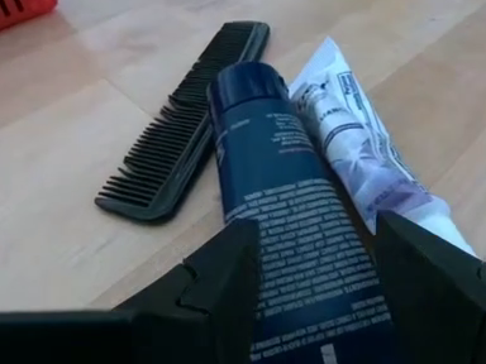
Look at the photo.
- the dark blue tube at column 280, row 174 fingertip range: 18 millimetres.
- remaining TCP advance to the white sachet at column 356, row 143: 20 millimetres.
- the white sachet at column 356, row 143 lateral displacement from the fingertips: Right 13 millimetres.
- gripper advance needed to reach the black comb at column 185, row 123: 59 millimetres.
